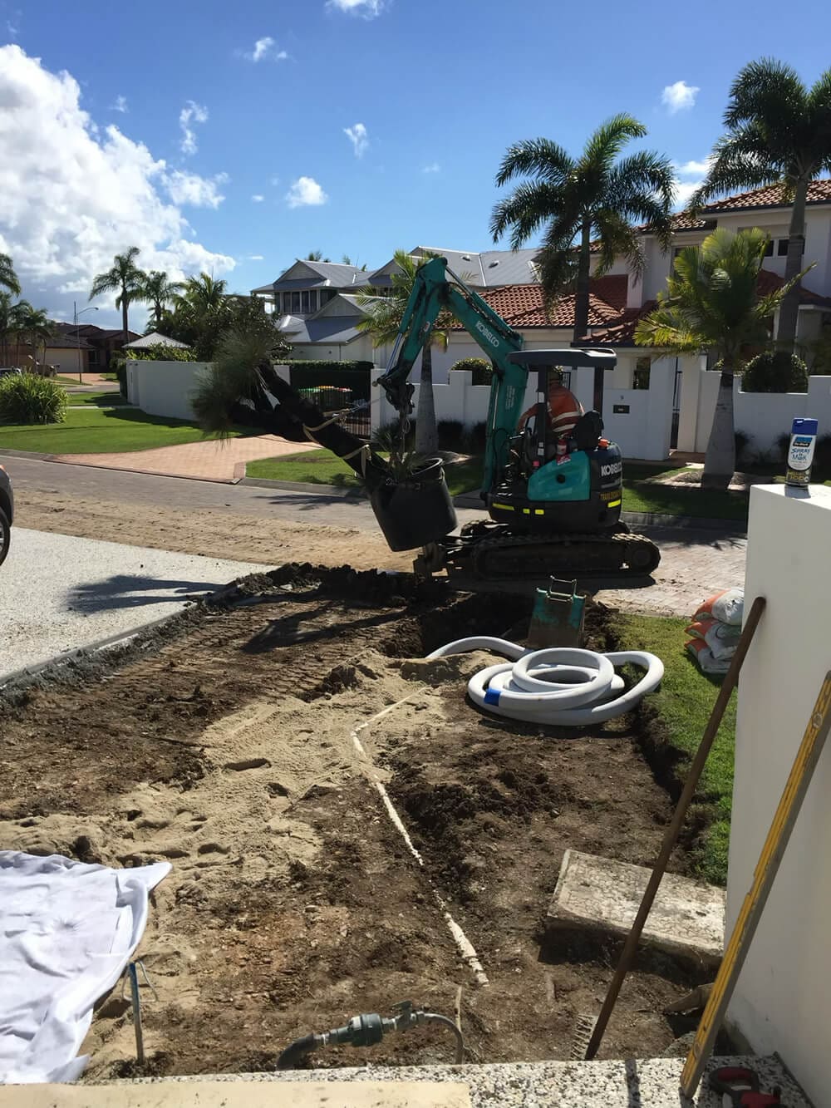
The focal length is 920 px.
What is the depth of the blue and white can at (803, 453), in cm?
329.3
